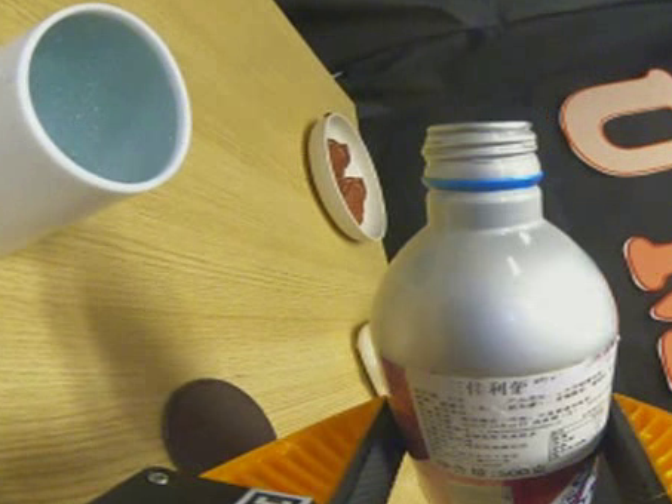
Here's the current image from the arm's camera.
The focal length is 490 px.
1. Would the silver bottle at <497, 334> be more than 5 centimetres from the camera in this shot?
Yes
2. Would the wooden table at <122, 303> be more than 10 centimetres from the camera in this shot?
Yes
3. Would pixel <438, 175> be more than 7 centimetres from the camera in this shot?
Yes
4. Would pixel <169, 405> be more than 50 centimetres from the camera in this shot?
No
